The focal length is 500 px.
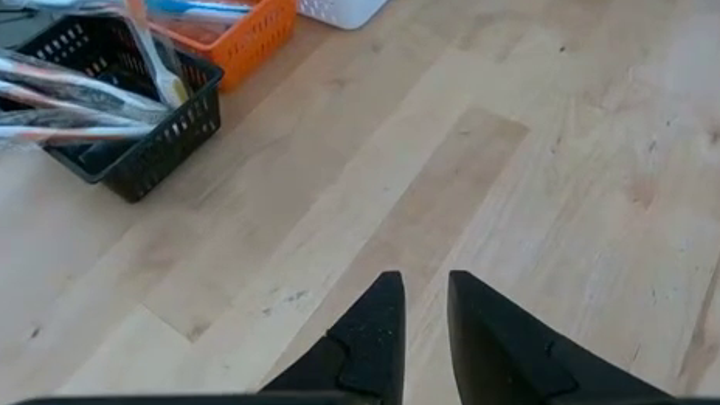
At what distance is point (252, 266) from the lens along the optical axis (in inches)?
12.46

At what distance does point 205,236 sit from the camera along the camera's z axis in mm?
332

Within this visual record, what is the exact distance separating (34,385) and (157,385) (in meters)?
0.071

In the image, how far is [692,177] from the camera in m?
0.326

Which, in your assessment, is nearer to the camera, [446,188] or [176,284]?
[176,284]

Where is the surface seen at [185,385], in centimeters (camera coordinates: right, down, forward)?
(-9.6, 10.1, 27.9)

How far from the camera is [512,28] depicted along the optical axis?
42.2 cm

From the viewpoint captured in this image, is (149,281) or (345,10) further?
(345,10)

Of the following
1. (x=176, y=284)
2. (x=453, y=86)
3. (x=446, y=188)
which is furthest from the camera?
(x=453, y=86)

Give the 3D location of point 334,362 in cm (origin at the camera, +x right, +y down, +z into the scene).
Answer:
(-0.3, 2.1, 6.7)

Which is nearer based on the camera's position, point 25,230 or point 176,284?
point 176,284

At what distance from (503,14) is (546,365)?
42.5 cm

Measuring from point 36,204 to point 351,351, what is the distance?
0.367 m

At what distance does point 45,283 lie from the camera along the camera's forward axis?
321 mm

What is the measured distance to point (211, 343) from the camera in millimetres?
291

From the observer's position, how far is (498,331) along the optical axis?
76mm

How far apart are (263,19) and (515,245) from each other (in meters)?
0.250

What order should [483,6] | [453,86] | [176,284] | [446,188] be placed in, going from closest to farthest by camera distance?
[176,284], [446,188], [453,86], [483,6]

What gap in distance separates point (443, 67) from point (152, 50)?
0.707 feet

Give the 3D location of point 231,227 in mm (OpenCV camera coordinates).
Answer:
(-84, 16, 334)

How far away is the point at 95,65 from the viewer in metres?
0.416

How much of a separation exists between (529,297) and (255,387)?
6.44 inches

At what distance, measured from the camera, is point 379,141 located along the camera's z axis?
36.5cm
